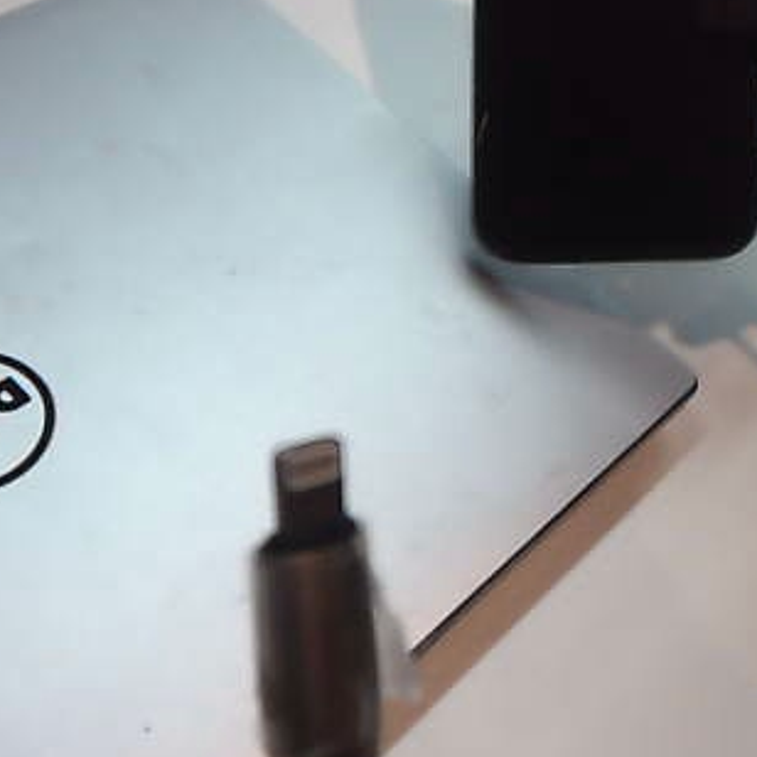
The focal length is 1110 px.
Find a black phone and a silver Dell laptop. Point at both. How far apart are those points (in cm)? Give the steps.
Black phone: at (615, 111), depth ≈ 30.2 cm
Silver Dell laptop: at (3, 305), depth ≈ 28.6 cm
Difference in the image plane ≈ 16.8 cm
Depth difference = 30.2 - 28.6 = 1.6 cm
Straight-line distance = √(difference in the image plane² + depth difference²) = √(16.8² + 1.6²) = 16.9 cm
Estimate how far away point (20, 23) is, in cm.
34.1
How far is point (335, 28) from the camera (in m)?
0.40
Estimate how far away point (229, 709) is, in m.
0.24
